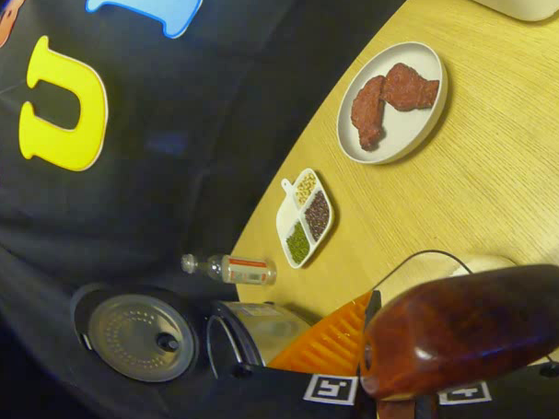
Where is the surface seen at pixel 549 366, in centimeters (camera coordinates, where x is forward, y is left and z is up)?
(5.1, -7.4, -6.4)

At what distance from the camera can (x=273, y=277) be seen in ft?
2.07

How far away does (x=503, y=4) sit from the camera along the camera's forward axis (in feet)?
0.57

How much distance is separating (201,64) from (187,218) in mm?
462

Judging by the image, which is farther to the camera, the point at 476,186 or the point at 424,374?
the point at 476,186

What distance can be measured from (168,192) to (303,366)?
736mm

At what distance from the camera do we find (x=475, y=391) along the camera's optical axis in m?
0.06

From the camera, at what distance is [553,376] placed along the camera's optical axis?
0.159 feet

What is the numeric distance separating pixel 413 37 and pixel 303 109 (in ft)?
1.08

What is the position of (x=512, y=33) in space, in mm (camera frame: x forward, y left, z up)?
(209, -259, 245)

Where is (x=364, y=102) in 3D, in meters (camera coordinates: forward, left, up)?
(0.428, -0.128, 0.194)

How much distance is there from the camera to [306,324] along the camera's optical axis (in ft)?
1.39

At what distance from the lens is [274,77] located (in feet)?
1.96

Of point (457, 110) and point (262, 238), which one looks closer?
point (457, 110)

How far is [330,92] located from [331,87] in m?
0.06

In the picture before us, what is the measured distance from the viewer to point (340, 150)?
0.49 m

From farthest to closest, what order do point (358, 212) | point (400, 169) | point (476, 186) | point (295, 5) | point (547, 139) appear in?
1. point (295, 5)
2. point (358, 212)
3. point (400, 169)
4. point (476, 186)
5. point (547, 139)

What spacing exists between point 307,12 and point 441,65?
0.37 metres

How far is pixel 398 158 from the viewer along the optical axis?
0.36 metres

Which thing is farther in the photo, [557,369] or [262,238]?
[262,238]

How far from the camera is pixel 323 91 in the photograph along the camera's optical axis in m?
0.63

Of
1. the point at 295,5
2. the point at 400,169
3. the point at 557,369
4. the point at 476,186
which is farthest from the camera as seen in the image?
the point at 295,5

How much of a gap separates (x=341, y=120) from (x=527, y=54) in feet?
1.03
